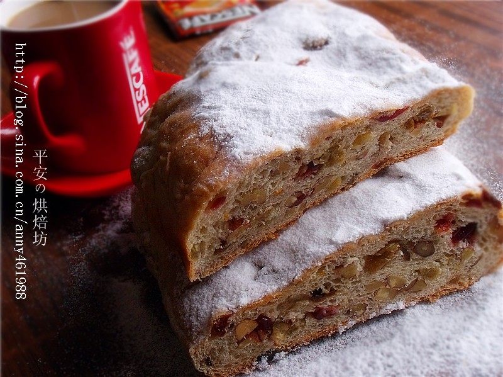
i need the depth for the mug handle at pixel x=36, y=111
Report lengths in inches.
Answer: 16.5in.
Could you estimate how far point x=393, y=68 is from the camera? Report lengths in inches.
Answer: 16.4in.
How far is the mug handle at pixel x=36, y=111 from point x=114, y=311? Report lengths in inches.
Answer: 4.7in.
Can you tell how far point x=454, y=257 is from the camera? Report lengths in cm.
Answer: 41.7cm.
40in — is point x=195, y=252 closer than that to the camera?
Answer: Yes.
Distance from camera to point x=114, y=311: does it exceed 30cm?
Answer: Yes.
